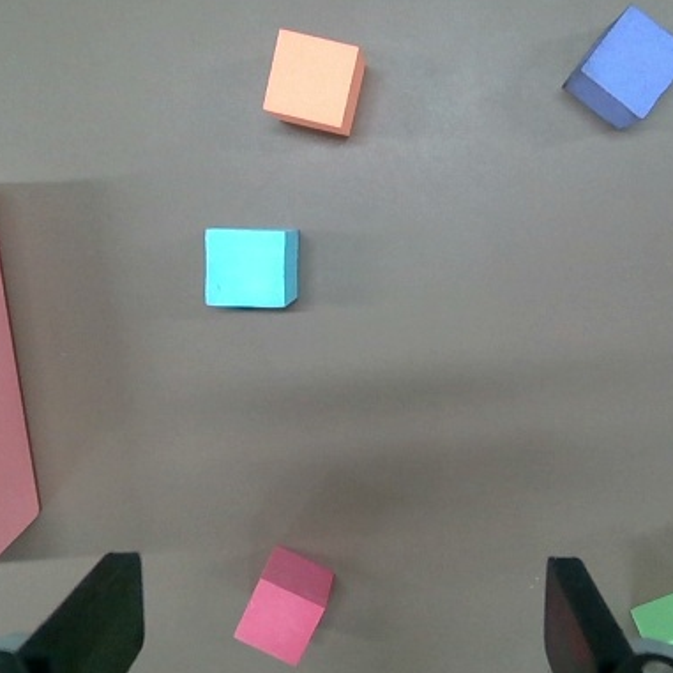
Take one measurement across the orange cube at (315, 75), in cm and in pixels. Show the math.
True size ≈ 6.5 cm
Edges: (304, 126), (324, 39)
Size in the image = √((324 - 304)² + (126 - 39)²) = 89 px
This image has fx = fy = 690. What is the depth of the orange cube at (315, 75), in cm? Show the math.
Distance from the camera = focal length × true size / size in the image = 690 × 6.5 / 89 = 50.4 cm
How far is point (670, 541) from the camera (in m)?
0.603
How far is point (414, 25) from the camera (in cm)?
55.2
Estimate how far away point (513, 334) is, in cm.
58.3
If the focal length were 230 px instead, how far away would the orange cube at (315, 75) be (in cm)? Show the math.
Distance from the camera = focal length × true size / size in the image = 230 × 6.5 / 89 = 16.8 cm
